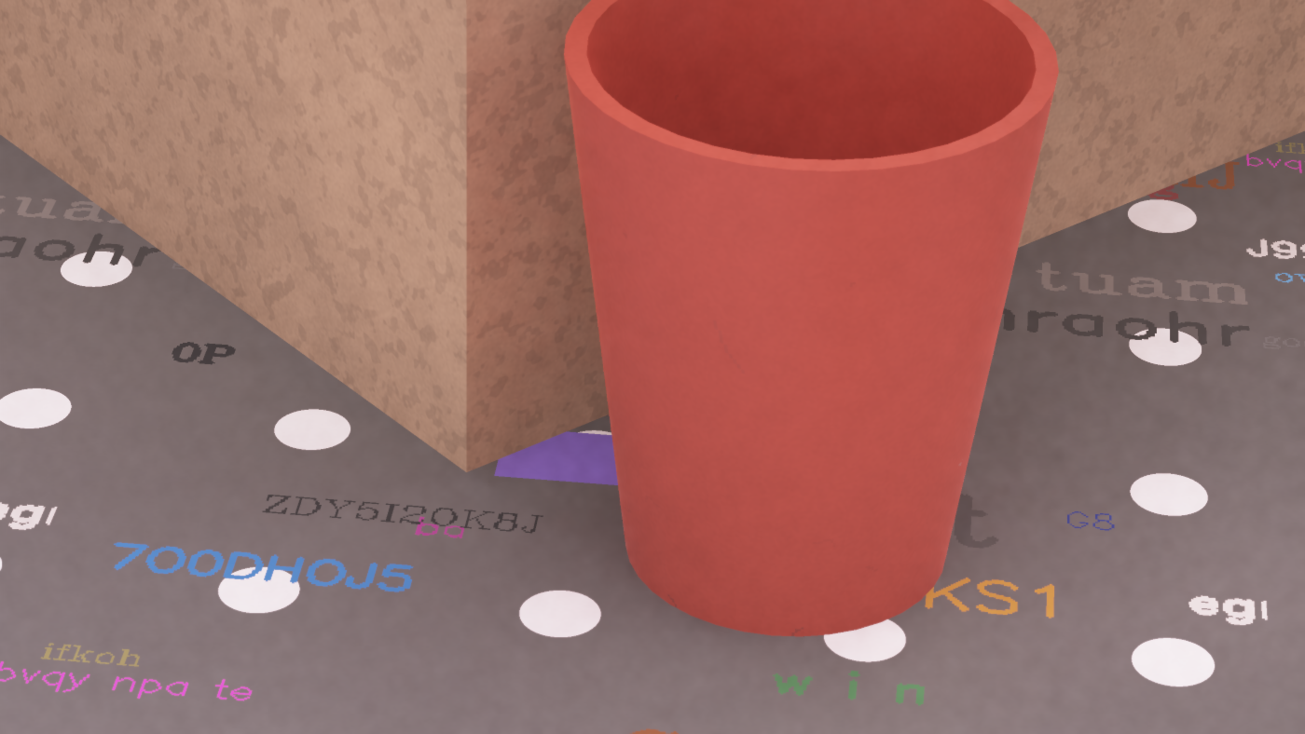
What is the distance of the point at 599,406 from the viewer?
0.579m

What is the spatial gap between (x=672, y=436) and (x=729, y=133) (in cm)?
5.1

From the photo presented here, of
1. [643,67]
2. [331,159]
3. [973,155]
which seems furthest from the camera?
[331,159]

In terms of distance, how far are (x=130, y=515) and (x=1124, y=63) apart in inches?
7.17

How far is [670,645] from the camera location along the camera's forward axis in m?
0.530

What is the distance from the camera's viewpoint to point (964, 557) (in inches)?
21.66

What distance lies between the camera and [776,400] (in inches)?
19.94

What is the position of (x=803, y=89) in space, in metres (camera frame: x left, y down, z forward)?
(-0.021, -0.039, 0.544)

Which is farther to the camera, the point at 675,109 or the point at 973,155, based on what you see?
the point at 675,109

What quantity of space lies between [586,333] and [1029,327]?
0.078m

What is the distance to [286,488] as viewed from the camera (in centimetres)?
56.1

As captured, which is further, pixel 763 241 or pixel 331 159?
pixel 331 159

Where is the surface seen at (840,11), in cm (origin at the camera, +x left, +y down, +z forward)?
(-2.6, -5.0, 53.9)

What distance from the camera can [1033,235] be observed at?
0.629 metres

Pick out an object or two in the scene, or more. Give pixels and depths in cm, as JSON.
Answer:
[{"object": "cup", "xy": [800, 284], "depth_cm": 49.4}]

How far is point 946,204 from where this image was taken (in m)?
0.492

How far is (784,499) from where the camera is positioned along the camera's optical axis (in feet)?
1.696
